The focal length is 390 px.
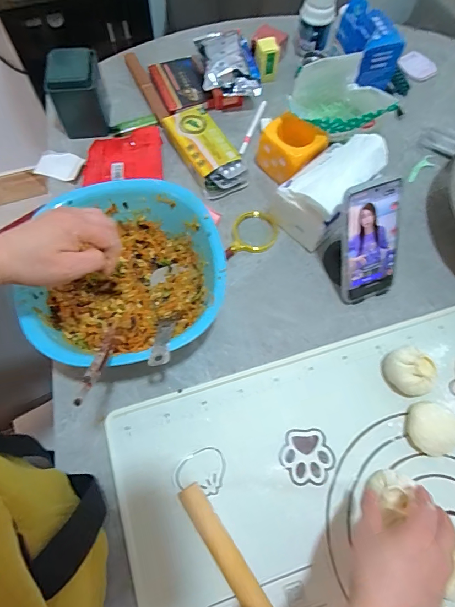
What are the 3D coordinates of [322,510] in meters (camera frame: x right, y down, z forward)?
(0.111, 0.242, 0.453)

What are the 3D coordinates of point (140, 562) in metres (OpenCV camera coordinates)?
(-0.096, 0.286, 0.429)

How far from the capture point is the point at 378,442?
0.49 m

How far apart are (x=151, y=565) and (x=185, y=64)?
2.712ft

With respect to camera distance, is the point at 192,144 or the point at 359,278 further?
the point at 192,144

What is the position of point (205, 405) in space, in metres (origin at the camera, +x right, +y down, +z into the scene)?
(-0.029, 0.132, 0.501)

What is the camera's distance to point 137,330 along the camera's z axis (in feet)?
1.51

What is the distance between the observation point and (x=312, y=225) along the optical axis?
55.0cm

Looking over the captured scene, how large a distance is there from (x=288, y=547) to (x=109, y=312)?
1.115 feet

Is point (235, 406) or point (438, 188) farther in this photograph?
point (438, 188)

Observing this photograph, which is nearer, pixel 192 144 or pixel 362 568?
pixel 362 568

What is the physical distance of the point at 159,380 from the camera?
0.51 m

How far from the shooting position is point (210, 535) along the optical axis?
16.61 inches

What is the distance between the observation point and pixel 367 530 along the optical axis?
0.36 metres

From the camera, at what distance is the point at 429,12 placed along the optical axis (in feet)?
4.26

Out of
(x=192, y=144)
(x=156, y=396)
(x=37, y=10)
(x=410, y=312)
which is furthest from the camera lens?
(x=37, y=10)

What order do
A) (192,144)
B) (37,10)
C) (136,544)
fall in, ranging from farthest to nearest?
(37,10), (192,144), (136,544)

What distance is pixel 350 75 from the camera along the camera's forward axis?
0.59 meters

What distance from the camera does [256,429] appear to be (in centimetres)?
49.2

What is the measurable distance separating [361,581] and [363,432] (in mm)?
200

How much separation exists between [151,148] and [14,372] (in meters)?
0.51

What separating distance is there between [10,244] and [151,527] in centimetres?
33.9

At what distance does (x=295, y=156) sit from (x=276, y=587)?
1.845 feet
